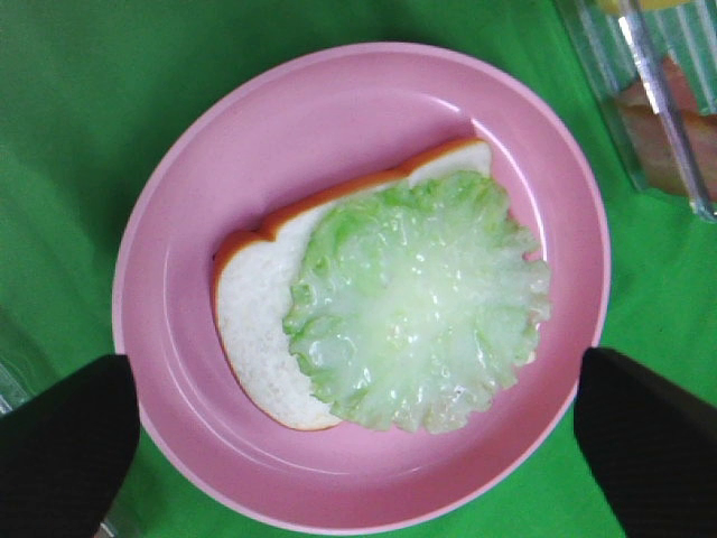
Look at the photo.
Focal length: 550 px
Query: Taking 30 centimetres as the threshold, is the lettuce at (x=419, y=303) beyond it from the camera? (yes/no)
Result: no
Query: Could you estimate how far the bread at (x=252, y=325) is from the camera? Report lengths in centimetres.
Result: 22.6 centimetres.
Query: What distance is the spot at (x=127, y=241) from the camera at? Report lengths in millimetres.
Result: Approximately 198 millimetres.
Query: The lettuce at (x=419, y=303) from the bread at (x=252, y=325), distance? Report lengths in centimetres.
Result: About 7.1 centimetres apart.
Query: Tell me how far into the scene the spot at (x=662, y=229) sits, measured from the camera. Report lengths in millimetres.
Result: Roughly 287 millimetres.
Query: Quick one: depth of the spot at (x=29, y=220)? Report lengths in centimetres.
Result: The depth is 21.9 centimetres.
